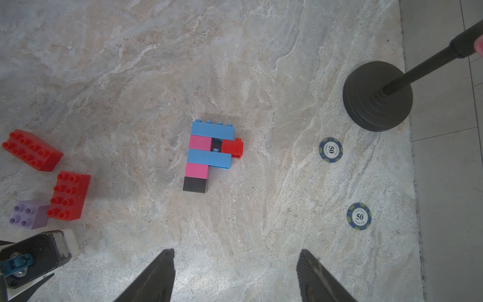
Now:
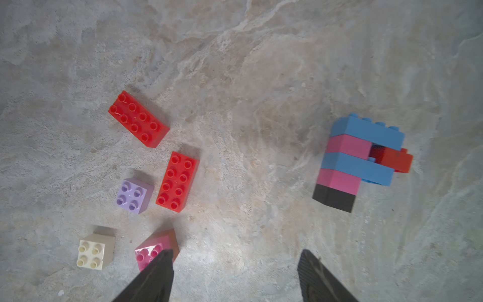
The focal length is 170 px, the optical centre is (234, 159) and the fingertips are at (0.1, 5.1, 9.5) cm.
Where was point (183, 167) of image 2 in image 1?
[68, 181]
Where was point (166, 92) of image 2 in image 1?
[59, 126]
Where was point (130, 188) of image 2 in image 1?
[24, 208]
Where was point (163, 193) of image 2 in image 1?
[52, 206]
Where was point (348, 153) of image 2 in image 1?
[195, 148]
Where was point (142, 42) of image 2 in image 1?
[37, 91]
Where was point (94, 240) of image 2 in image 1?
out of view
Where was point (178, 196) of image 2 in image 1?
[64, 206]
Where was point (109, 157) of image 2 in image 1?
[10, 186]
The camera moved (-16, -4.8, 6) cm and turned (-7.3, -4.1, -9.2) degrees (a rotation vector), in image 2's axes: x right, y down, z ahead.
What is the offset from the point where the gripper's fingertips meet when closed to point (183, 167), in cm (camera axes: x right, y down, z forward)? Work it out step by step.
Match in image 1: (68, 181)
Lens distortion: small
With the camera's turn undone = (68, 181) rotated by (7.3, 4.1, 9.2) degrees = (90, 134)
Disparity in x = 90 - 183 = -93 px
Pixels from centre = 90 - 234 = -144 px
Depth = (focal length · move right - pixels from centre · move ahead) / disparity = (170 · (-16) - (-144) · 6) / (-93) = (-2720 - (-864)) / (-93) = -1856 / (-93) = 20.0 cm
Right of the camera ≈ -5.9 cm
Down from the camera ≈ 0.8 cm
Offset = (right, down, depth) - fingertips = (-5.9, 0.8, 20.0) - (0.1, 5.1, 9.5) = (-6.0, -4.3, 10.5) cm
Between the fingers? no
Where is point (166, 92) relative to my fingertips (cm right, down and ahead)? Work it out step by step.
Match in image 1: (59, 126)
Lens distortion: small
With the camera's turn undone = (59, 126) rotated by (7.3, 4.1, 9.2) degrees = (85, 80)
Disparity in x = 85 - 166 = -81 px
Pixels from centre = 85 - 234 = -149 px
Depth = (focal length · move right - pixels from centre · move ahead) / disparity = (170 · (-16) - (-149) · 6) / (-81) = (-2720 - (-894)) / (-81) = -1826 / (-81) = 22.5 cm
Right of the camera ≈ -9.0 cm
Down from the camera ≈ -8.3 cm
Offset = (right, down, depth) - fingertips = (-9.0, -8.3, 22.5) - (0.1, 5.1, 9.5) = (-9.1, -13.4, 13.0) cm
Between the fingers? no
